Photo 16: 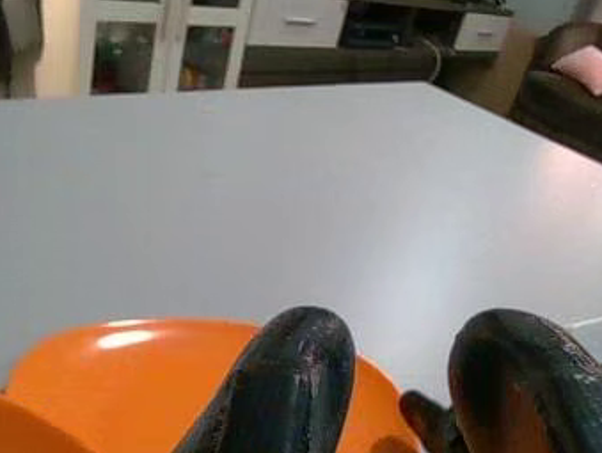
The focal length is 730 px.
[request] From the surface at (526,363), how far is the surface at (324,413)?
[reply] 0.025 m.
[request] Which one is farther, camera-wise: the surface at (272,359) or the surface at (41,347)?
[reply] The surface at (41,347).
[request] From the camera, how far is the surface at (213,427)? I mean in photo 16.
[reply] 0.075 m.
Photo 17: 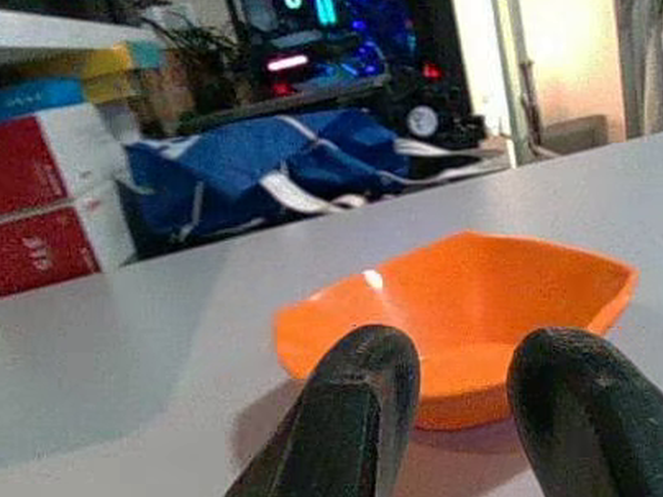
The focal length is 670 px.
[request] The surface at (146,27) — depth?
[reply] 1.313 m.
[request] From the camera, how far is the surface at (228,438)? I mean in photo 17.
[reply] 0.389 m.
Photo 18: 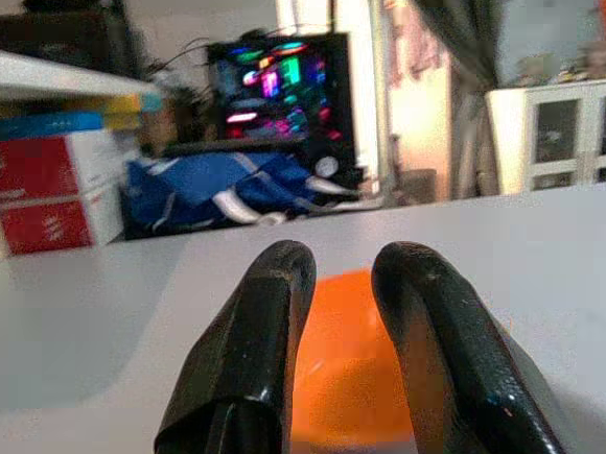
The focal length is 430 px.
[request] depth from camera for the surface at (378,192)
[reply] 0.897 m.
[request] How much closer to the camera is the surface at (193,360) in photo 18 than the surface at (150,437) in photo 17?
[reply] 0.349 m.
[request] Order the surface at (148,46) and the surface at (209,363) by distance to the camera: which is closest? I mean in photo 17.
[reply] The surface at (209,363).
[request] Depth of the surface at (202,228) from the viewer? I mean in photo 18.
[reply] 0.867 m.
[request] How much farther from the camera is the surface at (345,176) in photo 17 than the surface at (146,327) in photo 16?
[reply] 0.509 m.
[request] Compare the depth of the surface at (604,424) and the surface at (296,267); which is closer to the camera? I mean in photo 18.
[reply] The surface at (296,267).
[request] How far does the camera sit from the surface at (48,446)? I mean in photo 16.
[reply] 0.306 m.
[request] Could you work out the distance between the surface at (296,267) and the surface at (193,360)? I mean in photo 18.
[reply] 0.029 m.
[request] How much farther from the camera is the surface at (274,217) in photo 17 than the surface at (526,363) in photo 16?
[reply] 0.882 m.
